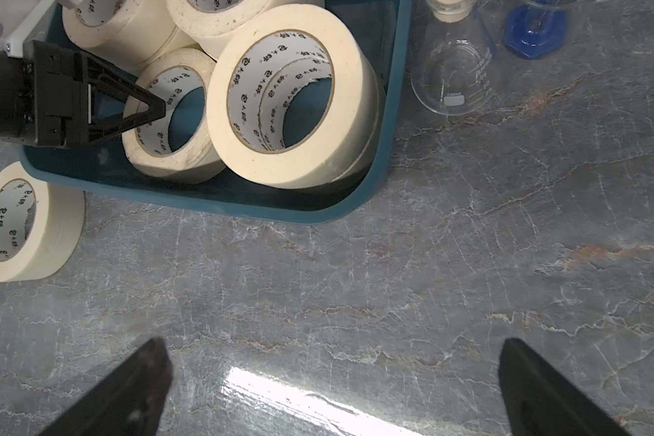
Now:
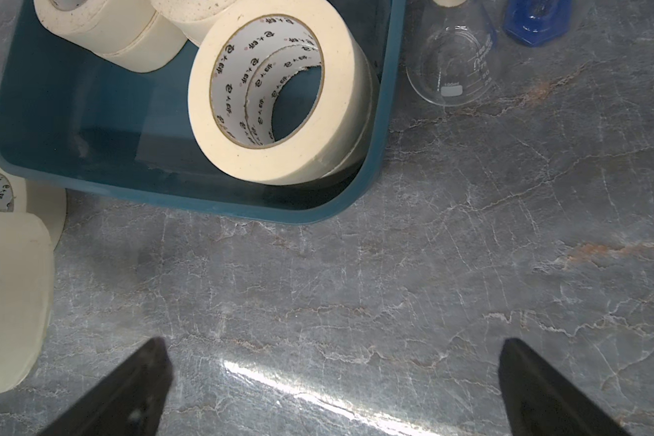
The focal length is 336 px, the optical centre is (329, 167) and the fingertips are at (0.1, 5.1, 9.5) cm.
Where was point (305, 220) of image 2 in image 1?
[315, 220]
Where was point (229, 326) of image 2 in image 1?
[240, 327]
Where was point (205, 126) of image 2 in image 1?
[222, 132]
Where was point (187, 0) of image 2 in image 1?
[207, 17]
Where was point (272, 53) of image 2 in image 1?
[284, 65]
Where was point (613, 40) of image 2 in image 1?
[607, 53]
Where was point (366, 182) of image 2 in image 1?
[373, 187]
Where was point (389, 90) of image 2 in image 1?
[394, 100]
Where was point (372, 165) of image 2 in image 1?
[378, 170]
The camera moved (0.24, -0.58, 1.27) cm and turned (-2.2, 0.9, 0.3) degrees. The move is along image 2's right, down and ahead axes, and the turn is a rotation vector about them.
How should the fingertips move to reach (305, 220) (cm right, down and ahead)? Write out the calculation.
Match in image 1: (315, 220)
Lens distortion: small
Without the rotation = (315, 220) rotated by (2.2, -0.9, -0.3) degrees = (310, 207)
Shift in y = 207 - 220 = -13 px
Pixels from centre = 207 - 167 = 40 px
Depth = (focal length * move down - pixels from centre * move ahead) / shift = (336 * (-0.58) - 40 * 1.27) / (-13) = (-194.88 - 50.8) / (-13) = -245.68 / (-13) = 18.9 cm
Right of the camera ~ -1.4 cm
Down from the camera ~ 2.8 cm
From the fingertips = (right, down, depth) - fingertips = (-1.4, 2.8, 18.9) - (0.1, 5.1, 9.5) = (-1.5, -2.3, 9.4) cm
Is that point where the fingertips would close? no
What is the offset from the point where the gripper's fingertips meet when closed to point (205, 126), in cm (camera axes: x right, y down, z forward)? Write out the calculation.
Match in image 1: (222, 132)
Lens distortion: small
Without the rotation = (222, 132) rotated by (2.2, -0.9, -0.3) degrees = (215, 119)
Shift in x = 215 - 205 = 10 px
Pixels from centre = 215 - 329 = -114 px
Depth = (focal length * move right - pixels from centre * move ahead) / shift = (336 * 0.24 - (-114) * 1.27) / 10 = (80.64 - (-144.78)) / 10 = 225.42 / 10 = 22.5 cm
Right of the camera ~ -8.4 cm
Down from the camera ~ -2.6 cm
From the fingertips = (right, down, depth) - fingertips = (-8.4, -2.6, 22.5) - (0.1, 5.1, 9.5) = (-8.5, -7.7, 13.0) cm
Is that point where the fingertips would close? no
